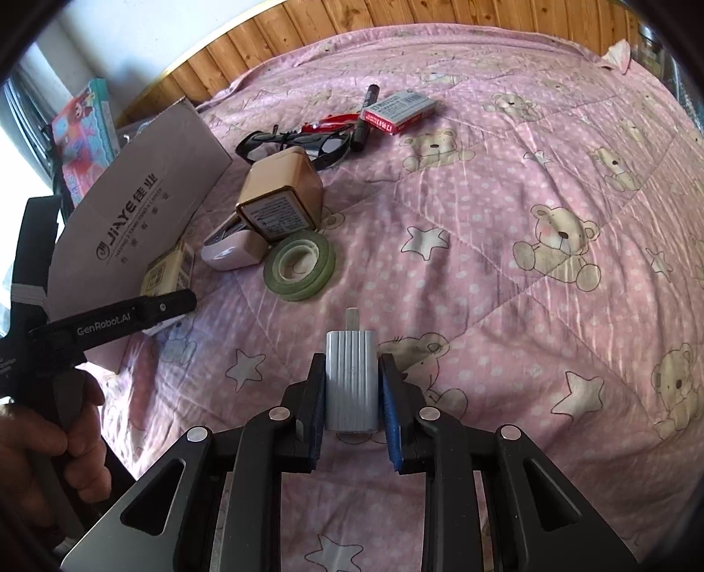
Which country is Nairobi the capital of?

Kenya

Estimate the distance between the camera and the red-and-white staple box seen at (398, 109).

About 206 mm from the camera.

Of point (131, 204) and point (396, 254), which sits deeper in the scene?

Farther: point (131, 204)

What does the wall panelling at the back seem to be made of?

It seems to be made of wood.

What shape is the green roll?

A round ring

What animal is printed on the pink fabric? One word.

Bear

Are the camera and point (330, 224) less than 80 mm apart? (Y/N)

N.

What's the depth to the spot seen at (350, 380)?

Maybe 101 mm.

